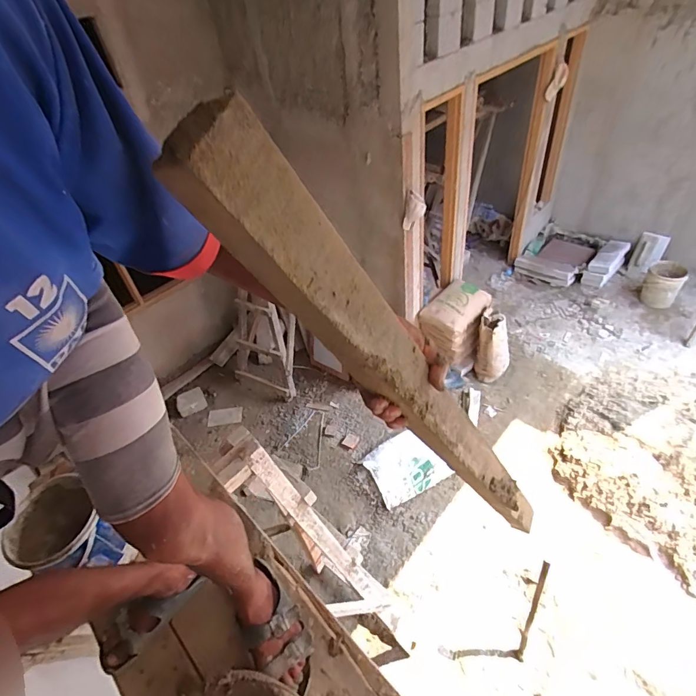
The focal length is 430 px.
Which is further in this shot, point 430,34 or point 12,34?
point 430,34

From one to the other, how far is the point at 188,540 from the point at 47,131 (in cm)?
44.3

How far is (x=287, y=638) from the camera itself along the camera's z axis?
2.524ft

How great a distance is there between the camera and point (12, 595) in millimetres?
585

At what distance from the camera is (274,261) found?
26.6cm

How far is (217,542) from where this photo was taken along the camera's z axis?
581 mm

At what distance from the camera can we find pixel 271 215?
0.256m

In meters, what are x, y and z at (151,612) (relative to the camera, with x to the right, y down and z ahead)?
(-0.373, 0.503, 0.808)

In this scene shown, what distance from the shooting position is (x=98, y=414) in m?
0.456

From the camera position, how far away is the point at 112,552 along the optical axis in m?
0.862

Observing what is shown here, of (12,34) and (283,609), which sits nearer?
(12,34)

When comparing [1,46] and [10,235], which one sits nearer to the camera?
[1,46]

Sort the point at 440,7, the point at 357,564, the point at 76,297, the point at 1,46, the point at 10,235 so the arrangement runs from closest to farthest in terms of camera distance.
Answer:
the point at 1,46, the point at 10,235, the point at 76,297, the point at 357,564, the point at 440,7

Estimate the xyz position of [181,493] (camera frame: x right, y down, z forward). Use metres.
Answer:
(-0.199, 0.173, 0.507)

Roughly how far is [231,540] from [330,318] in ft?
1.436

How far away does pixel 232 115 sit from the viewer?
8.81 inches

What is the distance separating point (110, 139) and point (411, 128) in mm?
2625

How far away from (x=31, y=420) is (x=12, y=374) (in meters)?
0.266

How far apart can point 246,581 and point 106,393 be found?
1.318 ft

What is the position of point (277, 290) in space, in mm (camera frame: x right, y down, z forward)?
(-51, -41, 303)

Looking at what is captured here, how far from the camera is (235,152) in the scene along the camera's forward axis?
0.229 meters

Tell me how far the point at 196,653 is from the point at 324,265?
857 mm

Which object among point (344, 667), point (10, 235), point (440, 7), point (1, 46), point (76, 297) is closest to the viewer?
point (1, 46)
